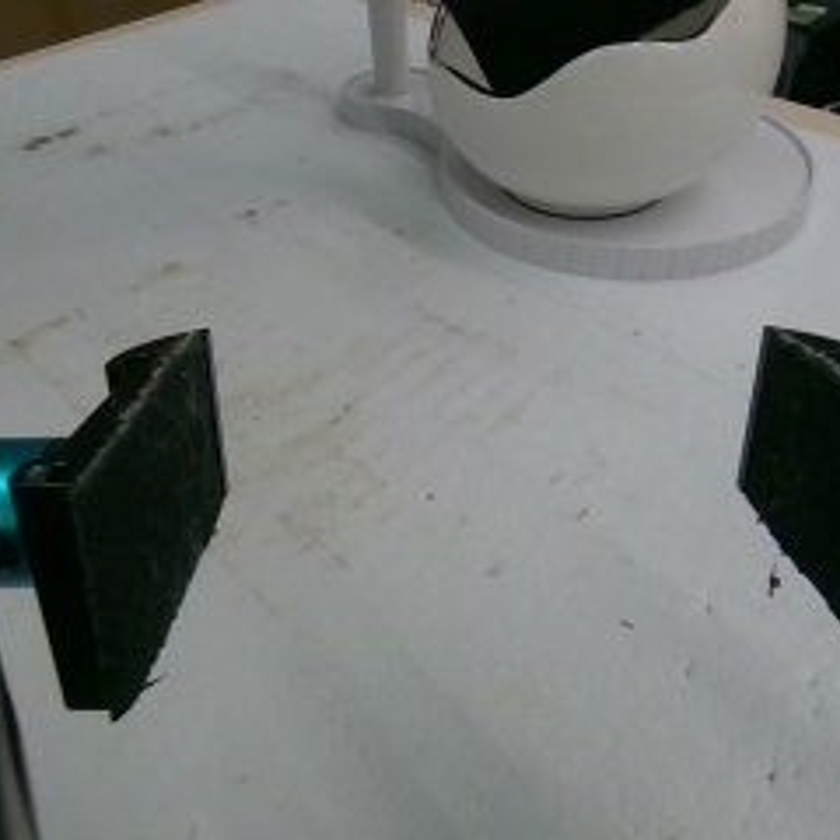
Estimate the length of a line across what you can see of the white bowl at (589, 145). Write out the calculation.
True span: about 12.0 cm
Edge pixels: (440, 119), (765, 103)
Span in pixels = sqrt((765 - 440)^2 + (119 - 103)^2) = 325 px
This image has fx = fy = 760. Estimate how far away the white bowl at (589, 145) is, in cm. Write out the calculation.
Distance = focal length * true span / span in pixels = 760 * 12.0 / 325 = 28.1 cm
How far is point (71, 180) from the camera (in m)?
0.394
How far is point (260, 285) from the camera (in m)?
0.313
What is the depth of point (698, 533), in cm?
21.1
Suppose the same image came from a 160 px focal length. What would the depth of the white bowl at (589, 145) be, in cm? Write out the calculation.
Distance = focal length * true span / span in pixels = 160 * 12.0 / 325 = 5.9 cm
